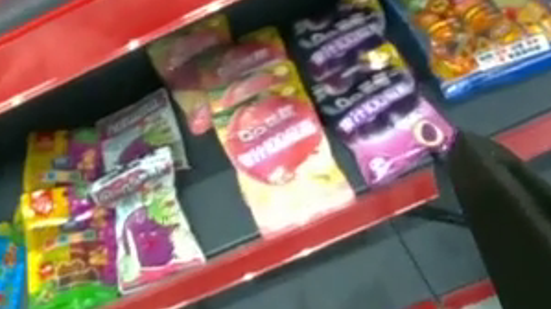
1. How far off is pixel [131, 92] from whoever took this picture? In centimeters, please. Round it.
Approximately 81 centimeters.
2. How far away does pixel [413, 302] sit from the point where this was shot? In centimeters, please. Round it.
It's roughly 102 centimeters from the lens.
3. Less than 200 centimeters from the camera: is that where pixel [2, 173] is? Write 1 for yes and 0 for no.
1
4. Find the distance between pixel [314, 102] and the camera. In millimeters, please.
Roughly 752 millimeters.
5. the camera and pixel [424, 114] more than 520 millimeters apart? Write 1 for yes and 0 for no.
1
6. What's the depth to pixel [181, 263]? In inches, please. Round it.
Roughly 26 inches from the viewpoint.
